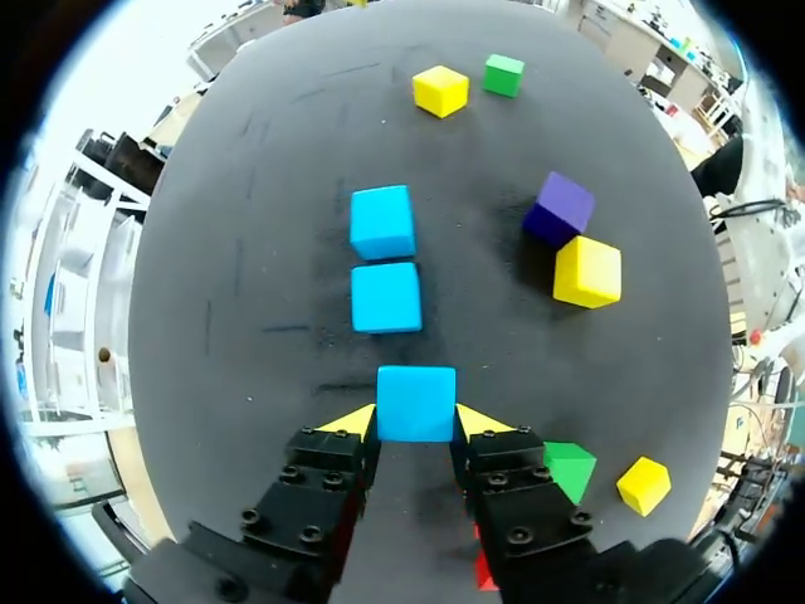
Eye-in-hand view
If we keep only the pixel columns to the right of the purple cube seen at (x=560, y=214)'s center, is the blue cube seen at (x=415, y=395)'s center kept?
no
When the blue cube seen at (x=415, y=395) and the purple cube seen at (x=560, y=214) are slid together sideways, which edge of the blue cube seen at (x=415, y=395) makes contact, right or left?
right
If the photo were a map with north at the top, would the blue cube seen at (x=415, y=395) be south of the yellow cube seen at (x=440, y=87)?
yes
